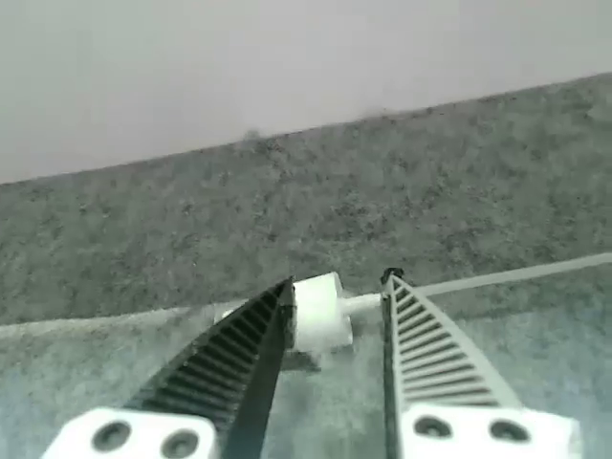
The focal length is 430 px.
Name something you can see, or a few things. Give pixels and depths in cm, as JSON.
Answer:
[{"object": "grey tabletop", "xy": [142, 240], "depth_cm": 19.1}, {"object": "dip tube", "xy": [515, 273], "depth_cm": 14.6}]

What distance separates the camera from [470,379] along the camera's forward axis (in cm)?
8.9

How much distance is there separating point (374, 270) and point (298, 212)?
4.4 cm

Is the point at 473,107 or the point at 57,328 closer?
the point at 57,328

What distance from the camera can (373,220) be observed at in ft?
0.56

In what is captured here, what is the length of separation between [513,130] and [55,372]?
8.13 inches

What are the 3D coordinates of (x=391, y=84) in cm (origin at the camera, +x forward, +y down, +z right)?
(20.2, -6.8, 4.0)

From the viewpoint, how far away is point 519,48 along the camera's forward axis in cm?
19.0

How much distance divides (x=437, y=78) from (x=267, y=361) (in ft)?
0.51

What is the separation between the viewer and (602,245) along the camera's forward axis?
146mm

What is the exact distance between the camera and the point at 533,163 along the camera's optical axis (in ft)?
0.57

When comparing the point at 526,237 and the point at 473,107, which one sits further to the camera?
the point at 473,107

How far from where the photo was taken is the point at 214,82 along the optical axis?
20.0 cm

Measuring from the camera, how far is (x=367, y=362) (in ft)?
0.45

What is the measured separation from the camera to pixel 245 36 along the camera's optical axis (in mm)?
184

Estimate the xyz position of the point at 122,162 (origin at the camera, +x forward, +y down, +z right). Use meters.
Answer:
(0.232, -0.036, -0.098)

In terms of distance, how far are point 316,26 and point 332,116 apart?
0.146ft

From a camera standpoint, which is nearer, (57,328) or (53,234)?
(57,328)
